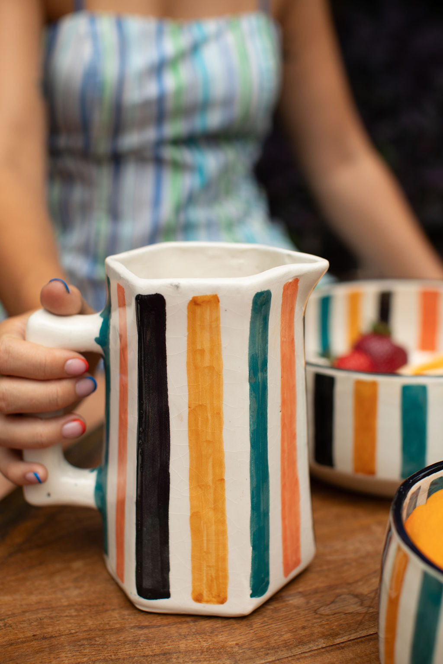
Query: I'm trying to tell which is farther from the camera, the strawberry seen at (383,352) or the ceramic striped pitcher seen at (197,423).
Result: The strawberry.
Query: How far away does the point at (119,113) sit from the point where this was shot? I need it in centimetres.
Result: 78.3 cm.
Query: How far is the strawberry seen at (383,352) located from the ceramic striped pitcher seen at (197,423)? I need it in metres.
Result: 0.244 m.
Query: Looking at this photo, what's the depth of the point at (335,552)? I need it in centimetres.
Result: 47.3 cm.
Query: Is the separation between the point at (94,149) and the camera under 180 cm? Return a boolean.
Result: True
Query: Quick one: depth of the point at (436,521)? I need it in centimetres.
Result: 36.5 cm.
